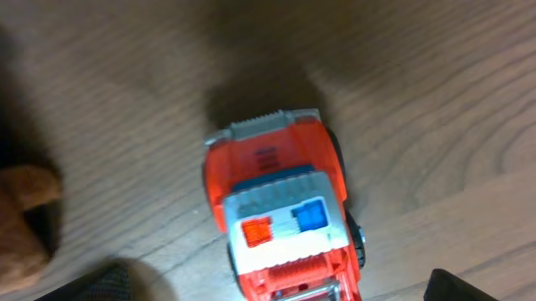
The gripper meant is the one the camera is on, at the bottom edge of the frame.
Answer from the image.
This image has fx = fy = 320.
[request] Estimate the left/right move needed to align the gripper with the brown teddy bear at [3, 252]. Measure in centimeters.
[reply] I'd say 11.9 cm to the left.
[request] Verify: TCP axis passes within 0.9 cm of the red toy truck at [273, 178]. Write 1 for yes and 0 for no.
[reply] 0
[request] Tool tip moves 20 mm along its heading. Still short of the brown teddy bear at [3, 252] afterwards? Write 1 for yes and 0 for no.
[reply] 1
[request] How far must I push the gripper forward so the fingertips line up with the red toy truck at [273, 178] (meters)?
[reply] About 0.032 m, forward only.
